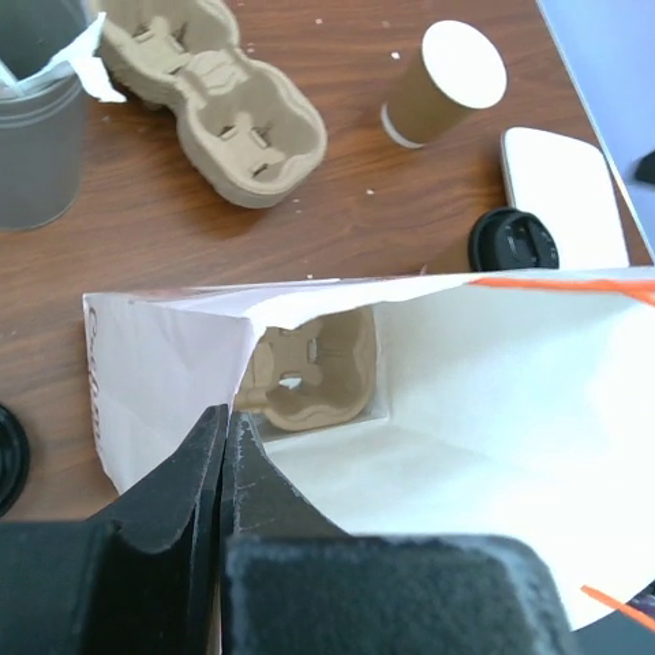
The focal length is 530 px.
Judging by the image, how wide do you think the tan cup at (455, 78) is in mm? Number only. 74
